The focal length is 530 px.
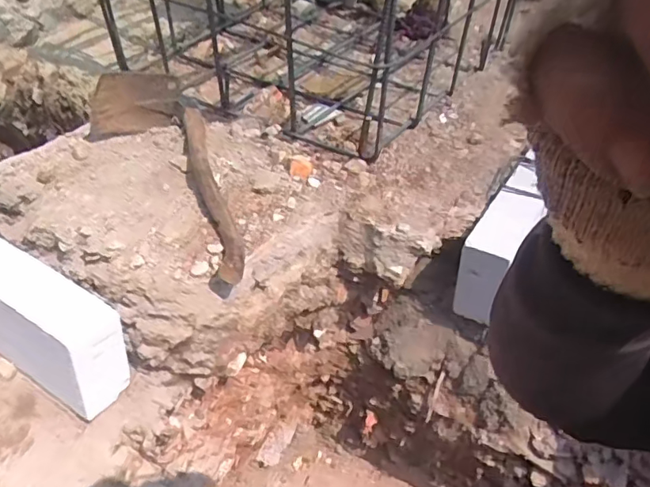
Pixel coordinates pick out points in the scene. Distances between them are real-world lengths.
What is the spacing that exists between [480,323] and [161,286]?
673 mm

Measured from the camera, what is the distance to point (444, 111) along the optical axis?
1460 millimetres

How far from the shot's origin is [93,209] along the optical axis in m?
1.07

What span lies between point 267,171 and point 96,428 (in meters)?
0.63

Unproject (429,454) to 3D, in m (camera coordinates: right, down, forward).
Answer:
(0.257, 0.518, 1.296)

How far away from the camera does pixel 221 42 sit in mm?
1848

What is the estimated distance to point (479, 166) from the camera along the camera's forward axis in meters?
1.29

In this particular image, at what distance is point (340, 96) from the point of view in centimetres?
153.3

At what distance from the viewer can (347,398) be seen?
1.39 meters

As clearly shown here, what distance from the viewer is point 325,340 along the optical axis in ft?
4.26

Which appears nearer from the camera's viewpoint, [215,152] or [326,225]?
[326,225]

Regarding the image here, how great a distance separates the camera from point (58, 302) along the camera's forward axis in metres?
0.89

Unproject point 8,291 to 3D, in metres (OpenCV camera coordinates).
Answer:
(-0.539, 0.081, 0.898)

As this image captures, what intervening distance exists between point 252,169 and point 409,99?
1.898ft

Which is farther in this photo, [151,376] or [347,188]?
[347,188]

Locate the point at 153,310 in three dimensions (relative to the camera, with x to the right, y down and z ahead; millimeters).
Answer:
(-310, 121, 952)

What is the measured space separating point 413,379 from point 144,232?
0.69m

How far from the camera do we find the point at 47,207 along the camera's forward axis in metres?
1.04

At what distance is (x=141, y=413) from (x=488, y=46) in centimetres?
159.4

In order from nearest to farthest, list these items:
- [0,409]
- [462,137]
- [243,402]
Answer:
1. [0,409]
2. [243,402]
3. [462,137]

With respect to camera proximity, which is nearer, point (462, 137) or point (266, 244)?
point (266, 244)

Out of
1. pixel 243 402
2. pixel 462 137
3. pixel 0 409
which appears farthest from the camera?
pixel 462 137

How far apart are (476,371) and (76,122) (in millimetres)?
1433
